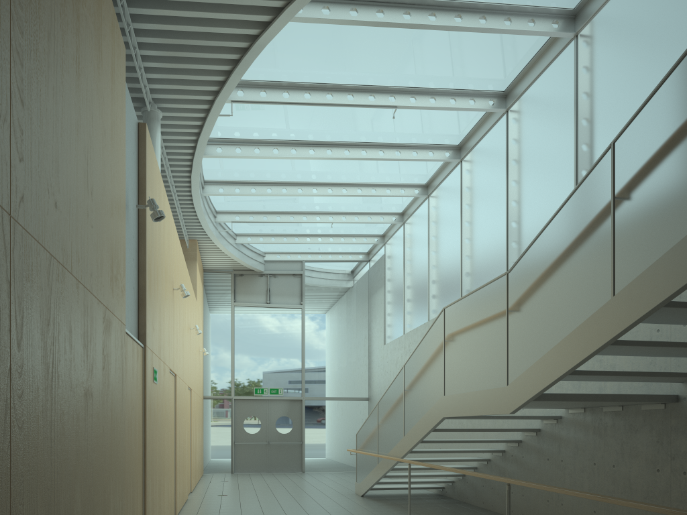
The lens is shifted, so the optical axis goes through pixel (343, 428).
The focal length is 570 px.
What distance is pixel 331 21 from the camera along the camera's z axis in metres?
6.13

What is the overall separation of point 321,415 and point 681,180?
44.7 feet

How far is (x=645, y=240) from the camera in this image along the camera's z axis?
3.34 metres

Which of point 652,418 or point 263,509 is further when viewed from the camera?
point 263,509

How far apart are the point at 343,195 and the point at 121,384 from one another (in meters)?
8.58

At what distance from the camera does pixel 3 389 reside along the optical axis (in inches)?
77.7

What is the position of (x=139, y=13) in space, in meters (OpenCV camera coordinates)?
(-1.94, -3.95, 5.42)

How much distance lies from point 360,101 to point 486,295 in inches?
168

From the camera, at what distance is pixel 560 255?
13.8 feet

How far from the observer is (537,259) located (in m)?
4.52

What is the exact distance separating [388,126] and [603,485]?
649cm

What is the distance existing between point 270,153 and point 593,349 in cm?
744

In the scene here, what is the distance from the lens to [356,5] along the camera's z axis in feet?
20.2

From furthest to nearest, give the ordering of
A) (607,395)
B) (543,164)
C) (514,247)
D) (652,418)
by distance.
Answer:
(514,247), (543,164), (652,418), (607,395)

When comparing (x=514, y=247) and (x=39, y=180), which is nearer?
(x=39, y=180)

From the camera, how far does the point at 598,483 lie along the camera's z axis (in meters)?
6.22

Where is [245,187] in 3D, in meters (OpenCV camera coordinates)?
(-1.89, -4.63, 10.97)

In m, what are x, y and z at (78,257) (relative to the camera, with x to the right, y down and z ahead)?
(-1.37, -0.88, 2.95)

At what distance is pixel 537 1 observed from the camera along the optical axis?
20.9 feet

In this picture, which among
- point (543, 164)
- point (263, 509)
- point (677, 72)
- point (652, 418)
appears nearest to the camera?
point (677, 72)

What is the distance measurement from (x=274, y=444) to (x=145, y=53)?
1111 centimetres

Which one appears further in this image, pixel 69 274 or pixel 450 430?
pixel 450 430

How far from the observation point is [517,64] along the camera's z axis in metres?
7.58
